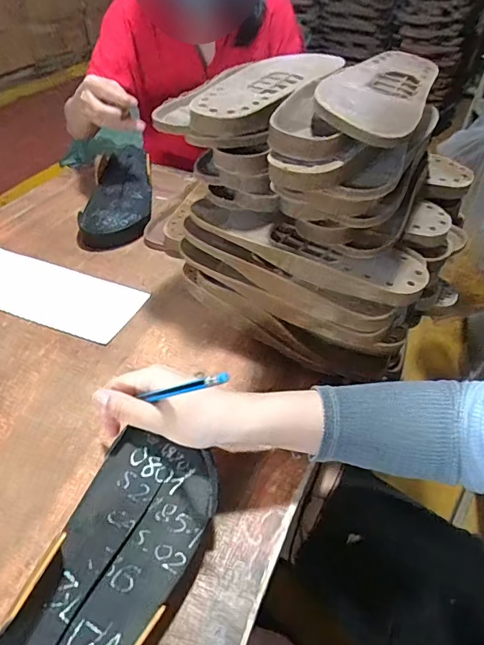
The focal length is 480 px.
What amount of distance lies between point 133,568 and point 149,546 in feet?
0.061

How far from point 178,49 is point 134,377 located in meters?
0.781

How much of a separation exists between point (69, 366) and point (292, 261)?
26.9 centimetres

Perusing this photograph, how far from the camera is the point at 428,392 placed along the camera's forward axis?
42.1 cm

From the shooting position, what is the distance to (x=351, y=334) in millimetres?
478

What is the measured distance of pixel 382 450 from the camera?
40.4 centimetres

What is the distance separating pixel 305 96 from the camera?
457mm

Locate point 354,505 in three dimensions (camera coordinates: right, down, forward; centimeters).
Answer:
(11.8, 19.1, 49.7)

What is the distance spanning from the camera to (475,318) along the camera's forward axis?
102.3 cm

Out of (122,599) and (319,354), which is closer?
(122,599)

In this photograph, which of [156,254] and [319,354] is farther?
[156,254]

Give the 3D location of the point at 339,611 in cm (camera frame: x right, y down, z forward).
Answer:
(10.0, 29.8, 49.0)

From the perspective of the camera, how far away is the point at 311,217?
0.467m

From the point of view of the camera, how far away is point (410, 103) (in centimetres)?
45.6

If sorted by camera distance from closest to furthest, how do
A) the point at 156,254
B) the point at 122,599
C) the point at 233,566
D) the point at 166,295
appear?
the point at 122,599
the point at 233,566
the point at 166,295
the point at 156,254

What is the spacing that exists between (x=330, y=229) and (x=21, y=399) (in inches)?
14.16

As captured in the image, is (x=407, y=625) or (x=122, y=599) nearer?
(x=122, y=599)

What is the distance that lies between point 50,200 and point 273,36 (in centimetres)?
56.0

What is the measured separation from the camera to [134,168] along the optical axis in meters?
0.804

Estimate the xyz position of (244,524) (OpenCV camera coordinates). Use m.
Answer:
(0.002, 0.173, 0.405)

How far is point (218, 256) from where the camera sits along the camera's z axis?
52.3 centimetres

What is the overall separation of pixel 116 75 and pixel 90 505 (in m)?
0.926

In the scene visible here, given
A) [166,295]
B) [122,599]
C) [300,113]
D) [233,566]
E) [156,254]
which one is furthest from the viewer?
[156,254]
